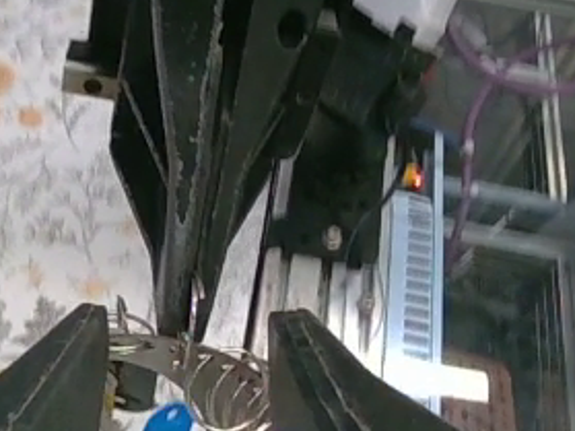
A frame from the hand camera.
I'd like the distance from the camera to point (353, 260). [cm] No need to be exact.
59
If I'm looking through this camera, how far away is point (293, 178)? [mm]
615
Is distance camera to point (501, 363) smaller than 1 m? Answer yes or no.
yes
